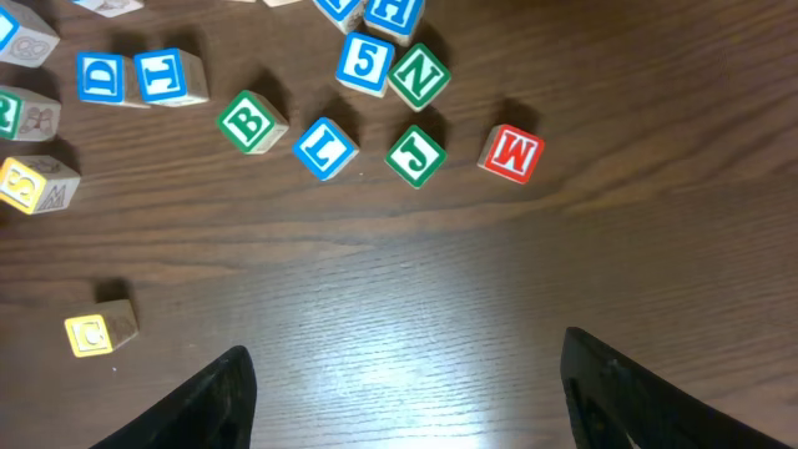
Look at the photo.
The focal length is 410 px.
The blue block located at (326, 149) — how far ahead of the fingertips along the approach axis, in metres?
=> approximately 0.185 metres
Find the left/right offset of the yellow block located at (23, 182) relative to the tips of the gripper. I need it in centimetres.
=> left: 25.5 centimetres
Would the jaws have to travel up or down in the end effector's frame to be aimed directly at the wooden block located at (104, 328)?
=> down
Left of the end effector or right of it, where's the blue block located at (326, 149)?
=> left
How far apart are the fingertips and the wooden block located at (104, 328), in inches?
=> approximately 11.5 inches
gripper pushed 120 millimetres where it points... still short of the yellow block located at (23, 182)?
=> yes
